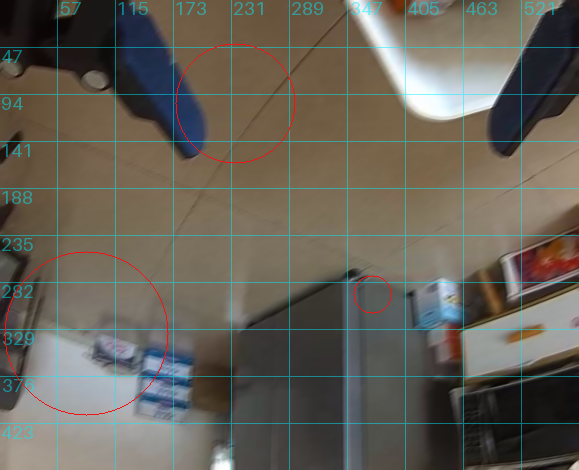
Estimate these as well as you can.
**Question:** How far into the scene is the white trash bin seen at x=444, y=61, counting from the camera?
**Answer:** ~33.9 centimeters

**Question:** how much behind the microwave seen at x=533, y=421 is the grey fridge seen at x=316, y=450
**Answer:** ~25.7 centimeters

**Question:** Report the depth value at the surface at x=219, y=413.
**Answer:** ~264.9 centimeters

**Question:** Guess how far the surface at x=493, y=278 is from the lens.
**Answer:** ~112.4 centimeters

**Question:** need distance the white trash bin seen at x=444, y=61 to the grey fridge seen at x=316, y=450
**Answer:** ~105.1 centimeters

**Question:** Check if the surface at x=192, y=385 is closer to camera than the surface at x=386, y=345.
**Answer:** nope

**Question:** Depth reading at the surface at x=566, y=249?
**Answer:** ~82.7 centimeters

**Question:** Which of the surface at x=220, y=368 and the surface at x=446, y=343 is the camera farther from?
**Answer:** the surface at x=220, y=368

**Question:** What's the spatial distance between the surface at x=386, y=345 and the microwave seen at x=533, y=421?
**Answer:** ~53.4 centimeters

